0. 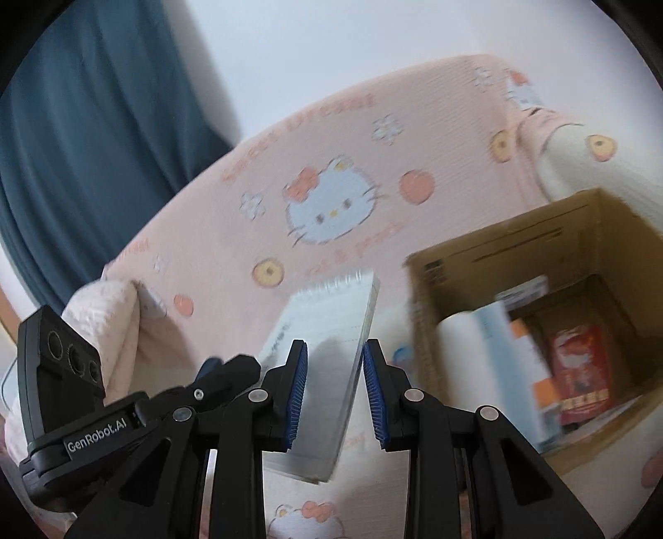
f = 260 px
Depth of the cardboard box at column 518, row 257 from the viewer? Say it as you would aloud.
twenty-four centimetres
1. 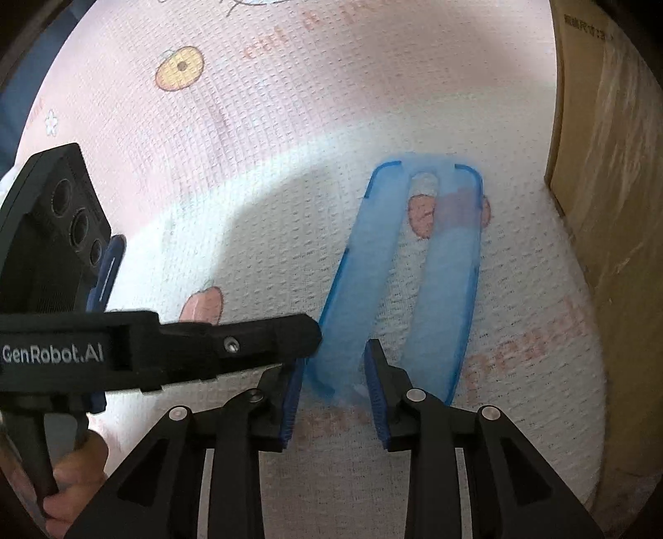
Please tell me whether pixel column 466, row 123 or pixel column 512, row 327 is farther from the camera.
pixel column 466, row 123
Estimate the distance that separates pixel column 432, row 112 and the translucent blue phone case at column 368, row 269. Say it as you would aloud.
nineteen centimetres
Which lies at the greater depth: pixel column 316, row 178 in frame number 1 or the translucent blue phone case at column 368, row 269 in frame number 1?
pixel column 316, row 178 in frame number 1
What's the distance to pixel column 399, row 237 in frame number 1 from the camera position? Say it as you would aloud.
seventeen centimetres
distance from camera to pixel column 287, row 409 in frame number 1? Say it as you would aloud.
eight centimetres
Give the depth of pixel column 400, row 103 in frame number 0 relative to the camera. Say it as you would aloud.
thirty-nine centimetres
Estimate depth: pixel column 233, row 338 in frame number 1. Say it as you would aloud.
nine centimetres
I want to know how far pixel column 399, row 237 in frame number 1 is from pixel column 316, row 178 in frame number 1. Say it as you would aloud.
eleven centimetres
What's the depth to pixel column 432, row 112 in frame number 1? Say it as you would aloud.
twenty centimetres
